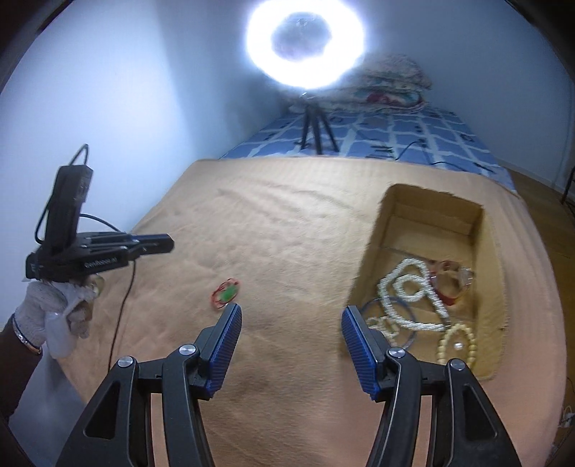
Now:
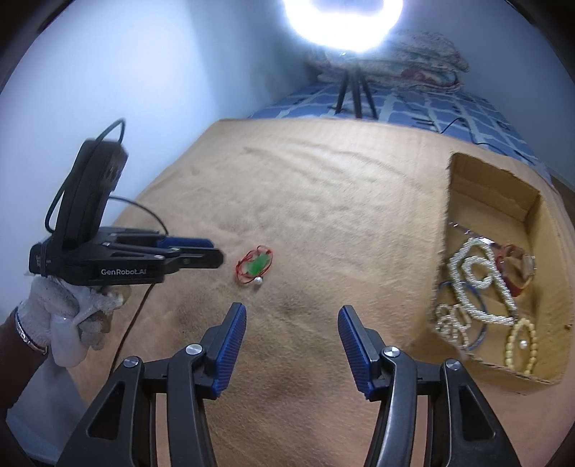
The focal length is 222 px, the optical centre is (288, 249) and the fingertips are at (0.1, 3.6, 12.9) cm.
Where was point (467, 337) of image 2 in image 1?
[394, 343]
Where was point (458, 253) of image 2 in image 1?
[390, 273]
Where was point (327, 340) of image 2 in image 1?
[279, 347]
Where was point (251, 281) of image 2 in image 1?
[223, 306]
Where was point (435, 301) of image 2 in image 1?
[365, 315]
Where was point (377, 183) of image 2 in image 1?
[327, 218]
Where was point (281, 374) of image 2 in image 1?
[246, 373]
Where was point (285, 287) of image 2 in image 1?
[248, 310]
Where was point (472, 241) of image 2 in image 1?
[407, 261]
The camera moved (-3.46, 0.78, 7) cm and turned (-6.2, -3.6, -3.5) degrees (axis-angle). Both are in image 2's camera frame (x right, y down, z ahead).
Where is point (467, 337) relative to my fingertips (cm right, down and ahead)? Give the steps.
Same point in image 1: (394, 343)
Lens distortion: too large to triangulate
Depth by eye ≈ 13.4 cm
Right of the camera ≈ 15.5 cm
Down from the camera ≈ 7.6 cm
From the fingertips = (right, down, depth) − fingertips = (15.5, 7.6, 13.4) − (0.1, 3.6, 12.9) = (15.4, 4.0, 0.5) cm
Would closing now pinch that exact spot? no
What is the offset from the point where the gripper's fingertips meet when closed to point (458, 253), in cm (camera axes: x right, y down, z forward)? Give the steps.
Same point in image 1: (390, 273)
Lens distortion: too large to triangulate
Depth by eye ≈ 18.5 cm
Right of the camera ≈ 18.0 cm
Down from the camera ≈ 0.3 cm
From the fingertips = (right, down, depth) − fingertips = (18.0, 0.3, 18.5) − (0.1, 3.6, 12.9) = (17.9, -3.3, 5.6) cm
Would closing now pinch that exact spot? no
